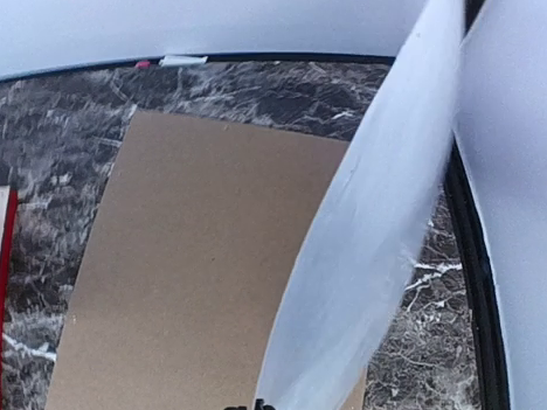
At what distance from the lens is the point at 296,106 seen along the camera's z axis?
0.49 m

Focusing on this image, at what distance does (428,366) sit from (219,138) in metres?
0.34

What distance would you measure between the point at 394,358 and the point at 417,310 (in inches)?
2.24

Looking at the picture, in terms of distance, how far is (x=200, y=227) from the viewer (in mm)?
408

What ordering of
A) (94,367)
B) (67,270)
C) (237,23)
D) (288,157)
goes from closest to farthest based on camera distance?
(94,367) < (67,270) < (288,157) < (237,23)

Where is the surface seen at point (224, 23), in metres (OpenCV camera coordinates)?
(-0.061, -0.240, 0.491)

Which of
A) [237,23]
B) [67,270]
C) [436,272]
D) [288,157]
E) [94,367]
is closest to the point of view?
[94,367]

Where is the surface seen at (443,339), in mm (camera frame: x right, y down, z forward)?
(180, 138, 379)

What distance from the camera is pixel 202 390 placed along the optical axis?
13.36 inches

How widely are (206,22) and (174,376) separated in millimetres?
427

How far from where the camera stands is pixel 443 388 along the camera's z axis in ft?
1.17

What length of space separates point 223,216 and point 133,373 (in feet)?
0.60

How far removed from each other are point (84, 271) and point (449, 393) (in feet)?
1.30

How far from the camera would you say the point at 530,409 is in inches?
13.25

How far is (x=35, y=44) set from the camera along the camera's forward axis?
463 mm

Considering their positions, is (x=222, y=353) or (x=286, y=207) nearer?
(x=222, y=353)

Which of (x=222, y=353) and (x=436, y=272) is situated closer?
(x=222, y=353)

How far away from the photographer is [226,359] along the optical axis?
0.35 m

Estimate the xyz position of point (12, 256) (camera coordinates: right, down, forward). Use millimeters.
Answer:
(-290, 56, 377)

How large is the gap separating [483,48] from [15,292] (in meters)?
0.64

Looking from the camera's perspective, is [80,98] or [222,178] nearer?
[222,178]

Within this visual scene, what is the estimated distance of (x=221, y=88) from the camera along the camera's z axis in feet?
1.61

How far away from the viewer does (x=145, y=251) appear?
0.39m
